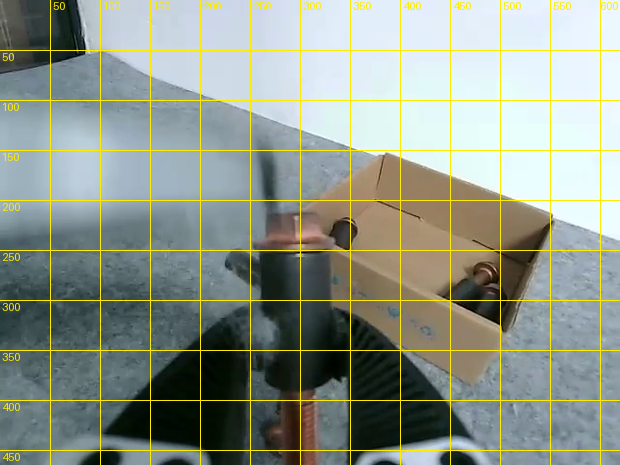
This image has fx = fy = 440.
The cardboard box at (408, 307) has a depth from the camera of 10 inches.
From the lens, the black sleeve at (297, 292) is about 4 inches away.
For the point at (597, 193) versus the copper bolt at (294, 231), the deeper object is the point at (597, 193).
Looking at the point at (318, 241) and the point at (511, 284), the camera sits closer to the point at (318, 241).
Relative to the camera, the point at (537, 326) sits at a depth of 13 inches.
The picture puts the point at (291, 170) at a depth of 19 inches.
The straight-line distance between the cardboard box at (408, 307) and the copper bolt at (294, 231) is 7 inches.
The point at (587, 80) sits 15 inches from the camera.
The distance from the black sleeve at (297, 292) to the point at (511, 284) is 12 inches.
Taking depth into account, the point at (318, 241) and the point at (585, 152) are 15 inches apart.
